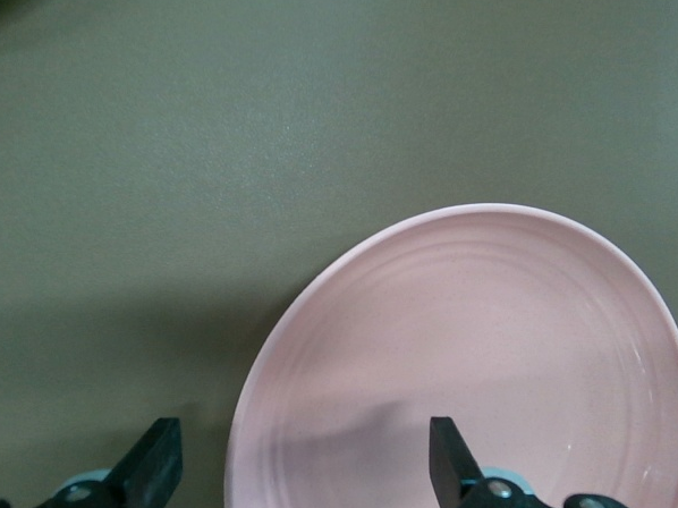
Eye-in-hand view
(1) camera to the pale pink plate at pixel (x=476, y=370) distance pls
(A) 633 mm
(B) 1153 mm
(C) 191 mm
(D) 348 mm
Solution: (C)
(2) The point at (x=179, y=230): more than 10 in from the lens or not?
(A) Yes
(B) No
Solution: (B)
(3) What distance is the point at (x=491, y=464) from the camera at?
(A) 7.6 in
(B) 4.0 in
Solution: (A)
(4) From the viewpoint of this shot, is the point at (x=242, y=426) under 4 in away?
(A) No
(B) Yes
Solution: (A)
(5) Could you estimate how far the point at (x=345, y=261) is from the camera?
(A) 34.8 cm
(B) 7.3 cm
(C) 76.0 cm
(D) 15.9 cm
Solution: (D)
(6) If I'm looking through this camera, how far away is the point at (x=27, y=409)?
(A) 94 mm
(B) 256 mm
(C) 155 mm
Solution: (C)
